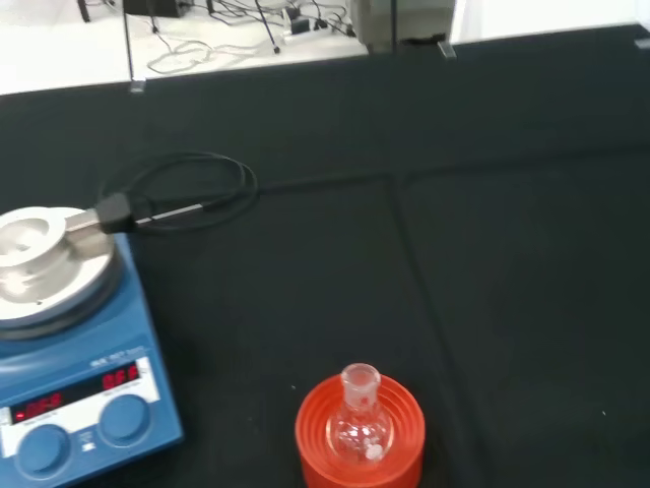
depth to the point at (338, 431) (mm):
454
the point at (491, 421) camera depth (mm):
510
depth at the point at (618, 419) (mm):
506
